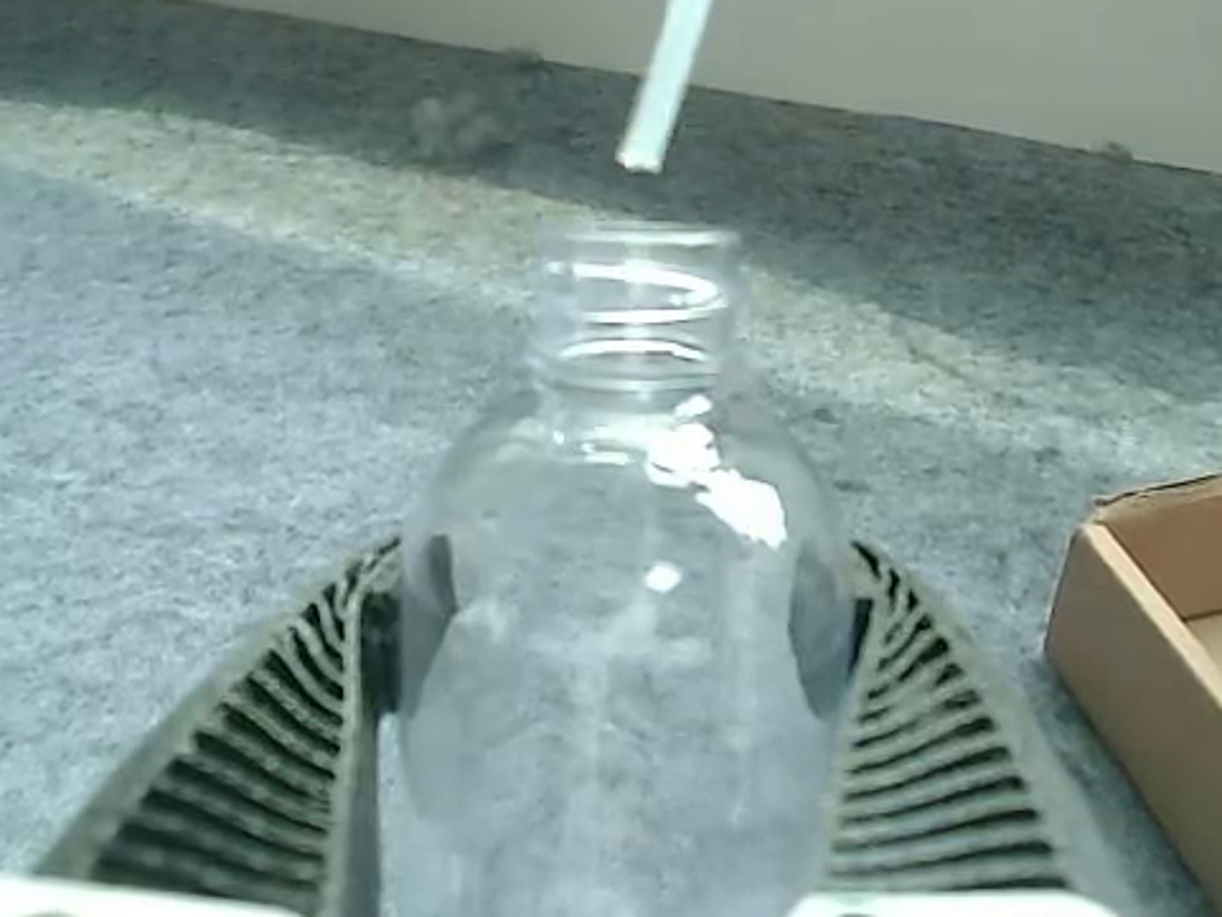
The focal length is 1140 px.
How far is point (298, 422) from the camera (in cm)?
31.9
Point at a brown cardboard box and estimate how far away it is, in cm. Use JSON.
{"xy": [1202, 585], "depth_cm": 25.2}
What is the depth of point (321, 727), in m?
0.10
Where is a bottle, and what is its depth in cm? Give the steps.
Pixel: (626, 610)
Endpoints: (401, 585), (851, 594)
Apparent size = sqrt((851 - 401)^2 + (594 - 585)^2) = 450 px
Physical size ≈ 4.7 cm
Depth = focal length * physical size / apparent size = 1140 * 4.7 / 450 = 11.9 cm
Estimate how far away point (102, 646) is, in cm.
25.9
